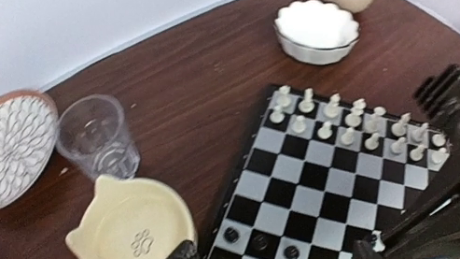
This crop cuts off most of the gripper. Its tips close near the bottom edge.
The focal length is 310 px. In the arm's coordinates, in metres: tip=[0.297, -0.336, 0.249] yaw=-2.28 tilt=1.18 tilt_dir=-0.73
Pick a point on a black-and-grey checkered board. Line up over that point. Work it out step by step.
Black-and-grey checkered board: at (305, 194)
Spot straight below the gripper: below the image
Offset right in the image ~ 0.044 m
Offset up in the image ~ 0.125 m
Image right, in the arm's axes = (cos(yaw), sin(yaw)) = (cos(-2.28), sin(-2.28)) = (-0.651, -0.759)
Image up, in the arm's axes = (-sin(yaw), cos(yaw)) = (0.759, -0.651)
Move = offset right * image right + offset up * image up = 0.044 * (-0.651, -0.759) + 0.125 * (0.759, -0.651) = (0.066, -0.115) m
Target = tip + move = (0.297, -0.336) + (0.066, -0.115) = (0.363, -0.451) m
Distance to move = sqrt(0.066**2 + (-0.115)**2) = 0.133 m
Lined up before the move (within 0.02 m)? 0.133 >= 0.02, so no
